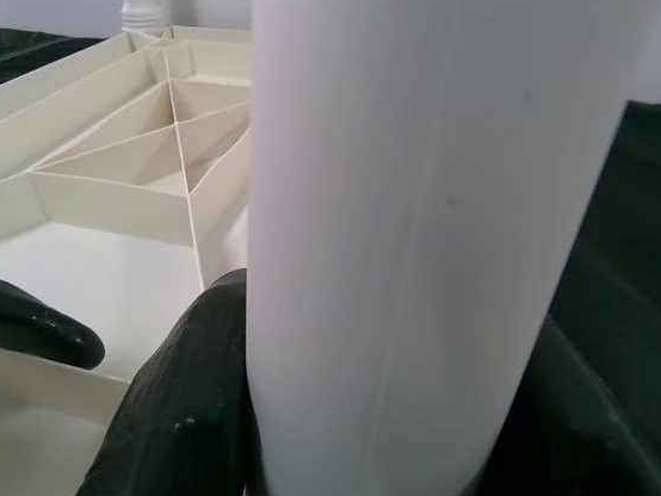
How far back from the lens is the surface at (207, 217) (inches)? Digits only. 10.7
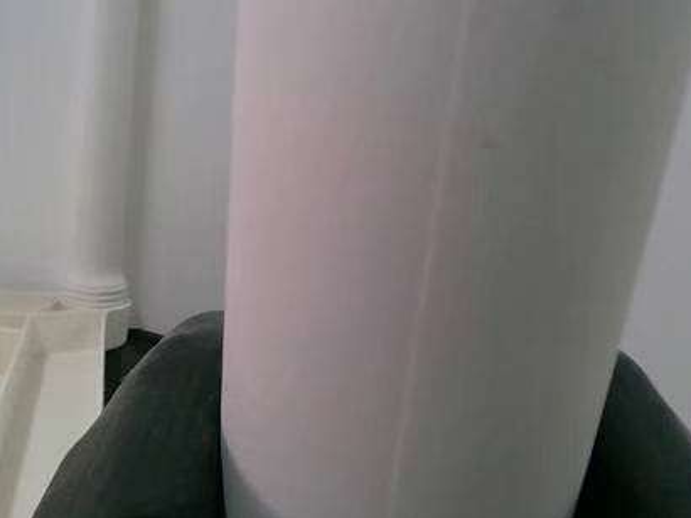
How far back from the lens is the surface at (118, 277) (inches)? Digits only. 21.8
